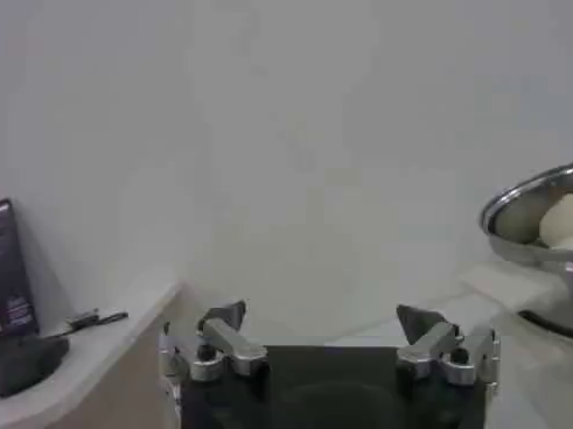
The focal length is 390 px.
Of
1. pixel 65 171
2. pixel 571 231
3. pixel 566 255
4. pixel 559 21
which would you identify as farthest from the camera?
pixel 65 171

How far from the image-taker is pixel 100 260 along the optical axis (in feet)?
2.421

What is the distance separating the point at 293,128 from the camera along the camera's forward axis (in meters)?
0.657

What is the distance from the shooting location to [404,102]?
0.627m

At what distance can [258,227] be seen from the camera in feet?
2.292

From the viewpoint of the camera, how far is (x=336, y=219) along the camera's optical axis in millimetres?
681

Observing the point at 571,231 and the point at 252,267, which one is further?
the point at 252,267

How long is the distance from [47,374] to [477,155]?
69.9cm

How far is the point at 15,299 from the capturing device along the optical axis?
72.5 cm

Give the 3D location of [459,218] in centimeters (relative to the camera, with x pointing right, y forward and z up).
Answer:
(30.2, 65.7, -0.7)

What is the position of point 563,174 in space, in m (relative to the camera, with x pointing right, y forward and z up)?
(0.323, 0.433, 0.047)

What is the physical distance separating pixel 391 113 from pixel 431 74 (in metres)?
0.087

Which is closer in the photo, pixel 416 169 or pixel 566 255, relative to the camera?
pixel 566 255

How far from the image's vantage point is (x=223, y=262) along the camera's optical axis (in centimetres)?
71.8

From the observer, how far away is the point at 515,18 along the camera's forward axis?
579 millimetres

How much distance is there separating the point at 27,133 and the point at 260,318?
1.769ft

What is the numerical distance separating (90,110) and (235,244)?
1.133ft

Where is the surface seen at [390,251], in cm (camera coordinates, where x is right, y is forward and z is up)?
(18.7, 68.3, -6.6)

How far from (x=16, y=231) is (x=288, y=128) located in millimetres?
541

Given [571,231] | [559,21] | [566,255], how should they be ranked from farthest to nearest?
[559,21] > [571,231] > [566,255]

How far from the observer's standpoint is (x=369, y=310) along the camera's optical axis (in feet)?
2.328

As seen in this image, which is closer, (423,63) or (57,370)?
(57,370)

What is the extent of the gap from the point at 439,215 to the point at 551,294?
39.2 centimetres
